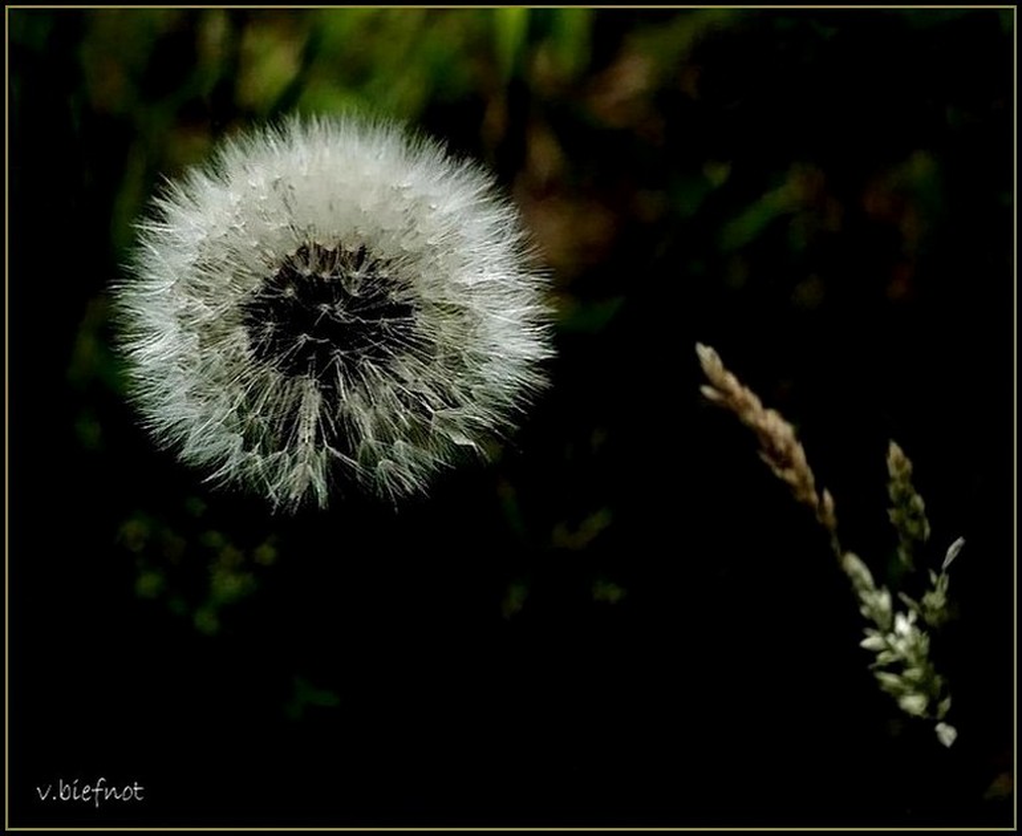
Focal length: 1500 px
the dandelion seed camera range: 15.8 cm
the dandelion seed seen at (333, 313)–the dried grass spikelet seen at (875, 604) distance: 6.3 cm
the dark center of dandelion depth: 15.8 cm
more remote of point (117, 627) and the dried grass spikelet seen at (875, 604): Point (117, 627)
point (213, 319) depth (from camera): 15.9 cm
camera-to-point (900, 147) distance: 21.2 cm
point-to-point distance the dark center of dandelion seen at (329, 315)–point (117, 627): 6.5 cm
